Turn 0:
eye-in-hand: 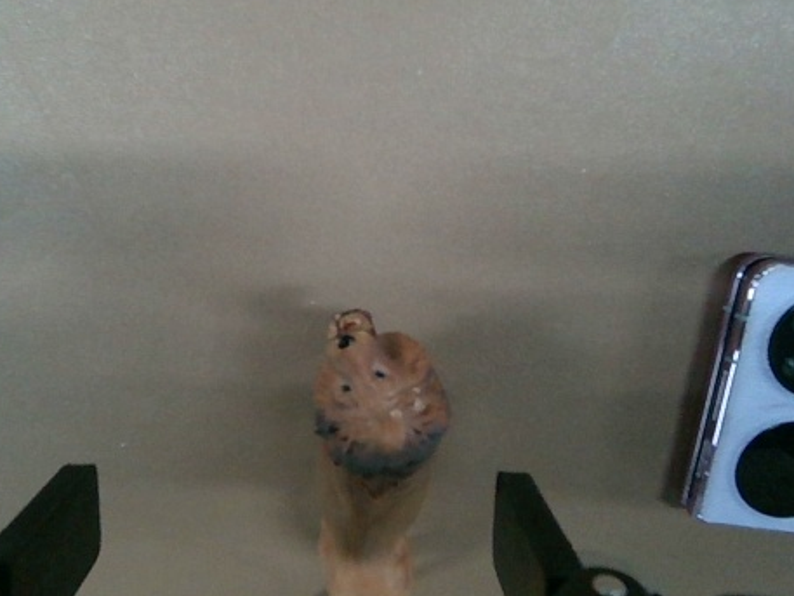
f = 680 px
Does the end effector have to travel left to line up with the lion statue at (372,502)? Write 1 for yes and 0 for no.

0

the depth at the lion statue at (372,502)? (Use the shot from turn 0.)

~17.1 cm

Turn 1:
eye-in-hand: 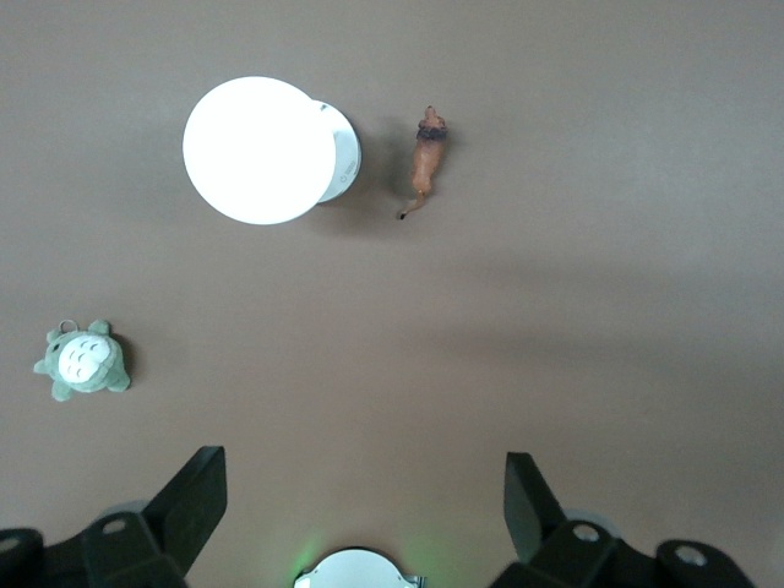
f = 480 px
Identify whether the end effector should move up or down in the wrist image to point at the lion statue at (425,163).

up

